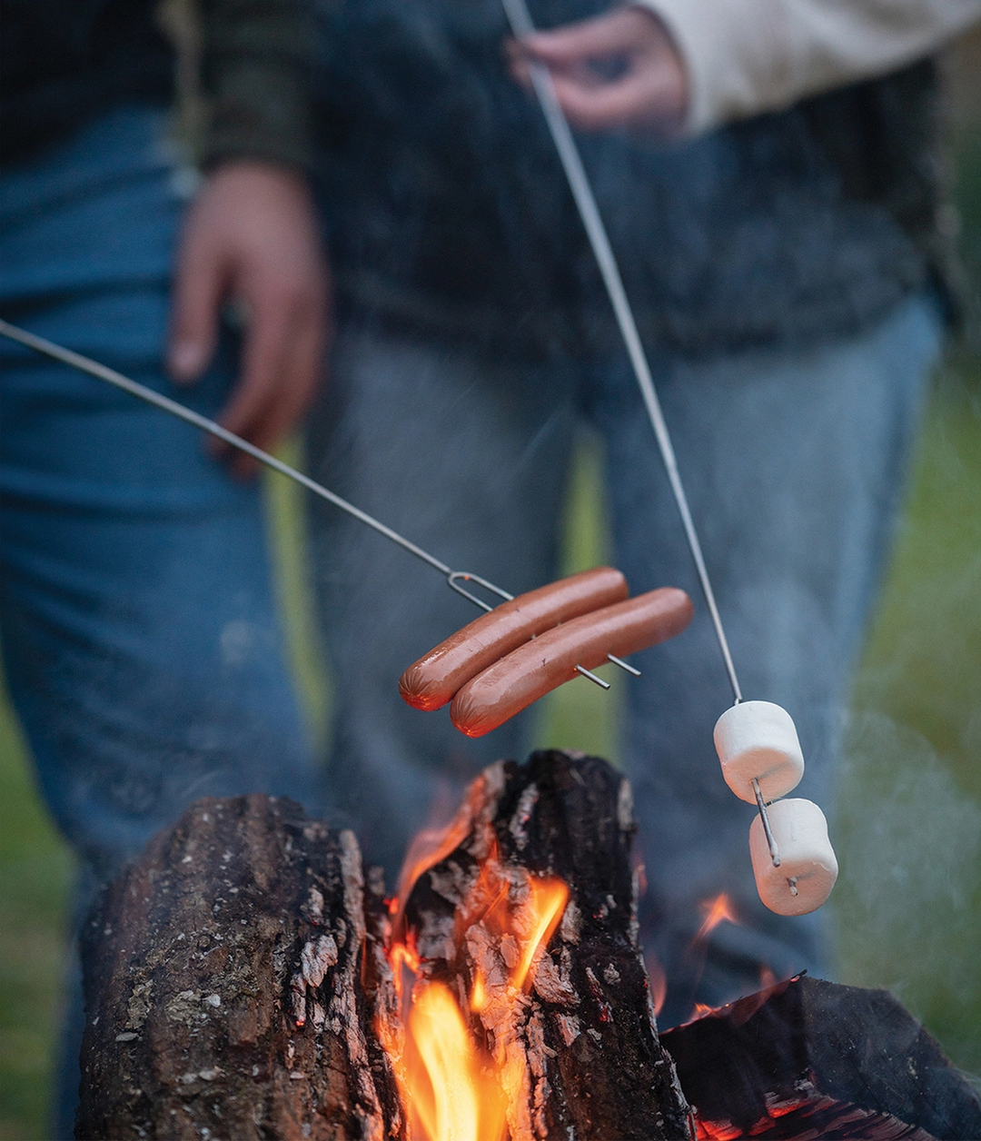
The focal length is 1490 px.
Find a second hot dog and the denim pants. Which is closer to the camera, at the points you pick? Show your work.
Second hot dog: at (566, 655), depth ≈ 60.5 cm
Denim pants: at (499, 525), depth ≈ 88.0 cm
Compare the depths: 60.5 < 88.0
Answer: second hot dog
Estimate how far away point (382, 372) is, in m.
0.870
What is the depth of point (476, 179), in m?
0.857
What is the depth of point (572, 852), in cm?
63.5
